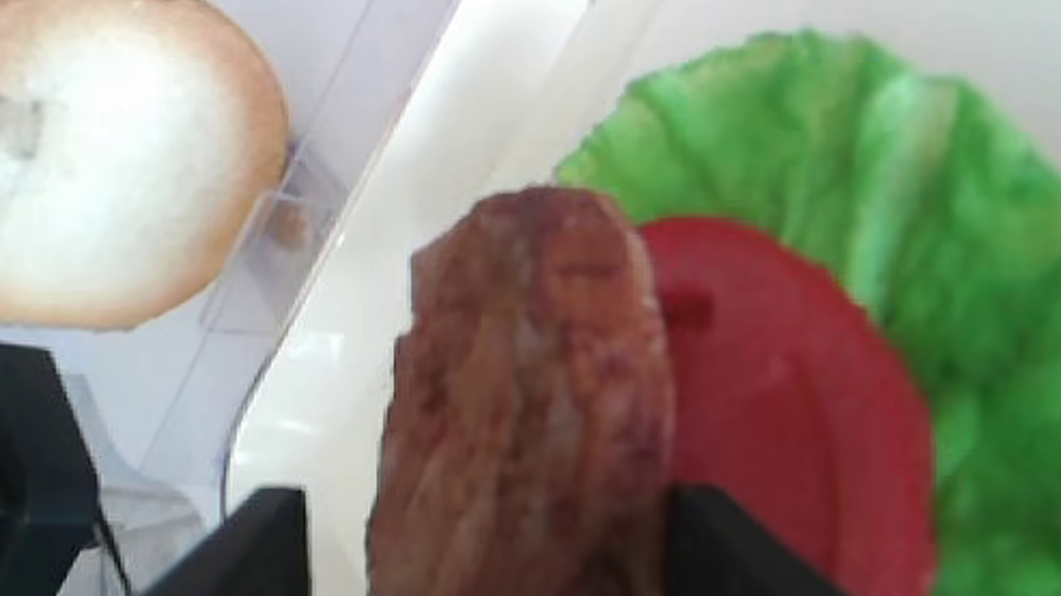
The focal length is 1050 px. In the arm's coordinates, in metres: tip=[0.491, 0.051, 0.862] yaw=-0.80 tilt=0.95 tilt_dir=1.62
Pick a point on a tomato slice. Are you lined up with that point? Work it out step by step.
Tomato slice: pixel (805, 420)
Where the gripper would land if lowered straight down: (484, 554)
Error right in the picture ≈ 0.020 m
Error up in the picture ≈ 0.017 m
Picture right, in the arm's axes = (cos(yaw), sin(yaw)) = (cos(-0.80), sin(-0.80)) = (0.697, -0.717)
Picture up, in the arm's axes = (-sin(yaw), cos(yaw)) = (0.717, 0.697)
Move = error right × picture right + error up × picture up = 0.020 × (0.697, -0.717) + 0.017 × (0.717, 0.697) = (0.026, -0.002) m
New position = tip + move = (0.491, 0.051) + (0.026, -0.002) = (0.517, 0.049) m
Length of the move = √(0.026² + (-0.002)²) = 0.026 m
Lined up (within 0.02 m)? 0.026 ≥ 0.02, so no
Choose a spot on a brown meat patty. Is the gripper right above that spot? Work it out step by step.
Brown meat patty: pixel (517, 517)
Where the gripper would land if lowered straight down: (484, 554)
Error right in the picture ≈ 0.005 m
Error up in the picture ≈ 0.004 m
Picture right, in the arm's axes = (cos(yaw), sin(yaw)) = (cos(-0.80), sin(-0.80)) = (0.697, -0.717)
Picture up, in the arm's axes = (-sin(yaw), cos(yaw)) = (0.717, 0.697)
Move = error right × picture right + error up × picture up = 0.005 × (0.697, -0.717) + 0.004 × (0.717, 0.697) = (0.006, -0.001) m
New position = tip + move = (0.491, 0.051) + (0.006, -0.001) = (0.497, 0.050) m
Length of the move = √(0.006² + (-0.001)²) = 0.006 m
Lined up (within 0.02 m)? 0.006 < 0.02, so yes
